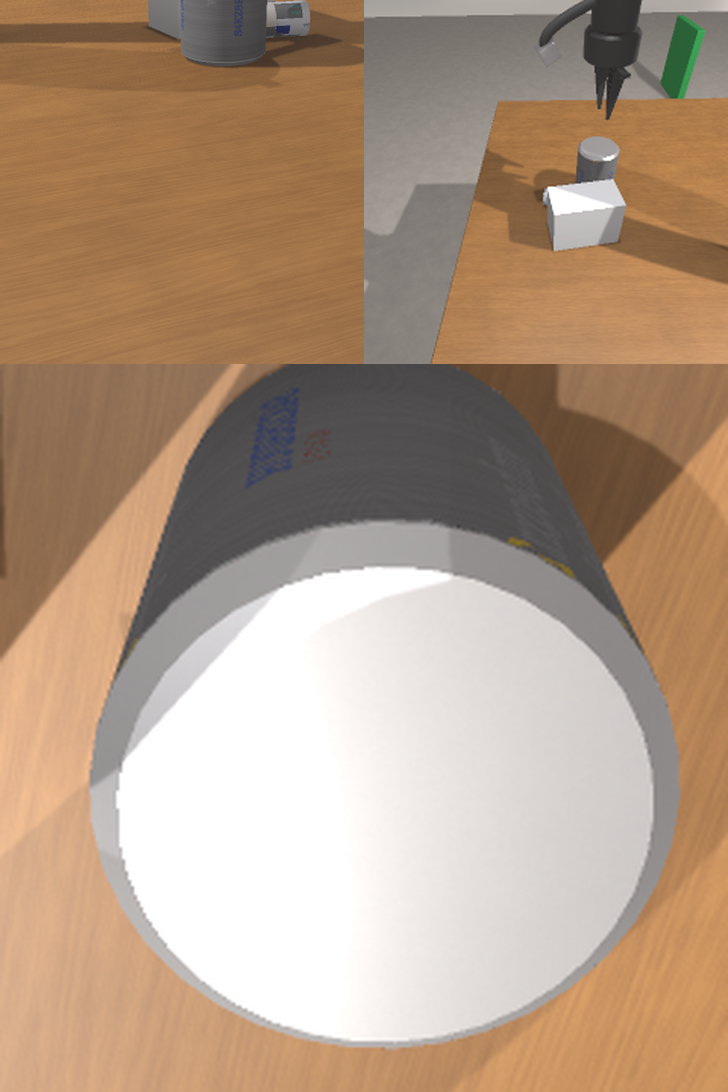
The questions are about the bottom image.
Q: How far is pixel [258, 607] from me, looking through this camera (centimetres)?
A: It's roughly 17 cm from the lens.
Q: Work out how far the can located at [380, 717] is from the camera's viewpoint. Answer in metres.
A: Its depth is about 0.18 m.
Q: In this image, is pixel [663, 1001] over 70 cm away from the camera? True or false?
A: False.
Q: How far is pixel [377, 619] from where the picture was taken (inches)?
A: Roughly 7 in.
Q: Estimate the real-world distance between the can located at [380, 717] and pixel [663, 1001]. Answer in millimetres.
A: That's roughly 175 mm.
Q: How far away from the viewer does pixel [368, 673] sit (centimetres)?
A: Roughly 18 cm.
